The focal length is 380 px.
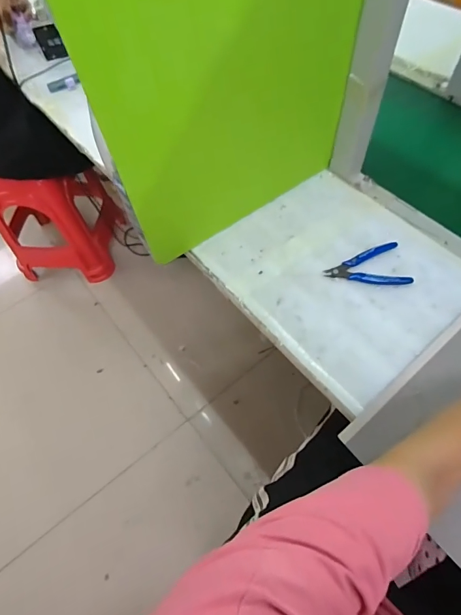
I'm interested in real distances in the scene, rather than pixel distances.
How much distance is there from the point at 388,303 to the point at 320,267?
0.366 ft

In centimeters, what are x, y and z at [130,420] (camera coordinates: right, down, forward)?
(-34.3, 38.5, 130.6)

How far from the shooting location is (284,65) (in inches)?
19.29

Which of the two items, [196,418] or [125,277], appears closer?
[196,418]

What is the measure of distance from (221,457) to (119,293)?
0.759 metres

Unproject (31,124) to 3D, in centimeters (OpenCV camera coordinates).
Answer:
(-57.4, -52.7, 110.0)

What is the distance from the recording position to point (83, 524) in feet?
3.790

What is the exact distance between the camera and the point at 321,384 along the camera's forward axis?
50.7 centimetres

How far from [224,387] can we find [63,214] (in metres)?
0.822

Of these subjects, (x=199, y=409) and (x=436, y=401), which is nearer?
(x=436, y=401)

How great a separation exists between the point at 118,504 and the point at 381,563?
3.584 ft

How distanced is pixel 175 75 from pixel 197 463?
1.061m

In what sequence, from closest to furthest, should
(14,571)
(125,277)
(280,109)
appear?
(280,109) < (14,571) < (125,277)

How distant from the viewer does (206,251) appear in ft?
2.062

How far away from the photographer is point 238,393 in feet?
4.242

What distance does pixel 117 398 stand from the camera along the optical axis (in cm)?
135.1

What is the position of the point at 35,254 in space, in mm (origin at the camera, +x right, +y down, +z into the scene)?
(-810, -218, 1588)

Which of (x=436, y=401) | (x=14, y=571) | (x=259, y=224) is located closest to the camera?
(x=436, y=401)

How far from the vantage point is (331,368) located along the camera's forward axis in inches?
19.89

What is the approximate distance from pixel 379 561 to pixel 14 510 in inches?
50.65

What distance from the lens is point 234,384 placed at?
4.271 feet

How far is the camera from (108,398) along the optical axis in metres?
1.354

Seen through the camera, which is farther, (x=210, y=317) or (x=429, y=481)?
(x=210, y=317)
